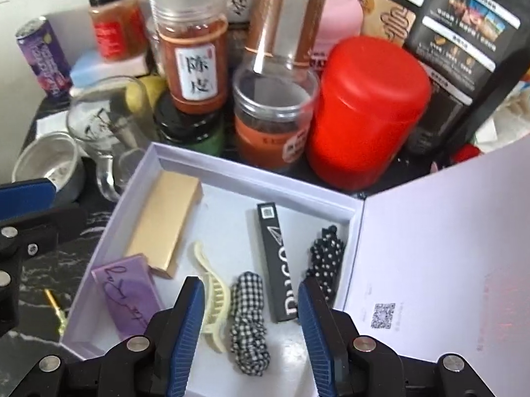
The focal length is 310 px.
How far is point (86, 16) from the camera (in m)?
0.328
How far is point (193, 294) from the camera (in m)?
0.105
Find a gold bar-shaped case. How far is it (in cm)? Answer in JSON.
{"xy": [163, 228], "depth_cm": 27.8}
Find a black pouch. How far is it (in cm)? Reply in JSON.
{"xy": [451, 11], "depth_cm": 20.1}
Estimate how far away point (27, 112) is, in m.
0.465
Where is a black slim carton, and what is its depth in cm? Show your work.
Location: (278, 263)
Edge pixels: (268, 202), (285, 320)
Size in pixels = √((285 - 268)² + (320 - 202)²) = 119 px
Physical size ≈ 11.5 cm
Depth = focal length × physical size / size in pixels = 310 × 11.5 / 119 = 30.0 cm
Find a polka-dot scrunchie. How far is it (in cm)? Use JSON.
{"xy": [325, 263], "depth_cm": 28.2}
